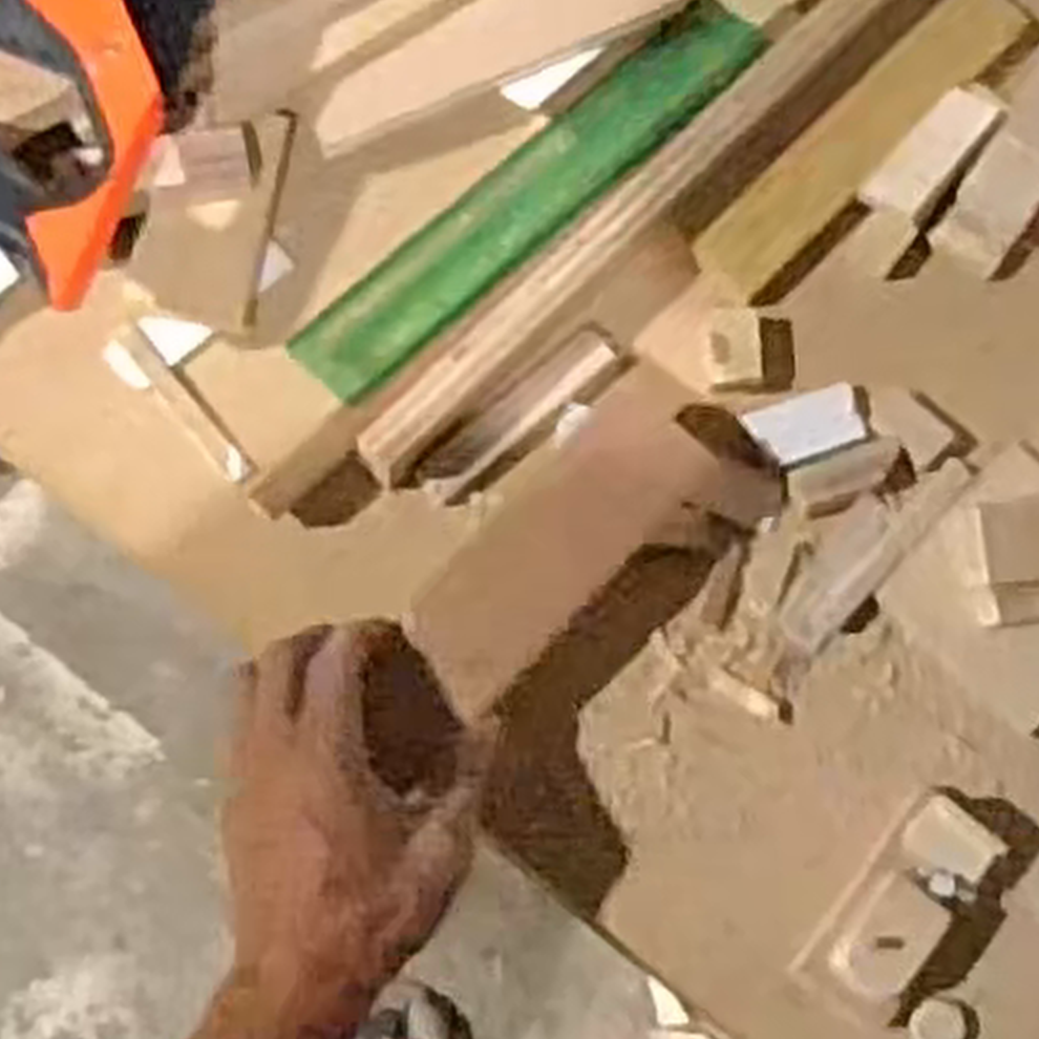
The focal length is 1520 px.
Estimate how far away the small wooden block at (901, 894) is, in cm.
61.1
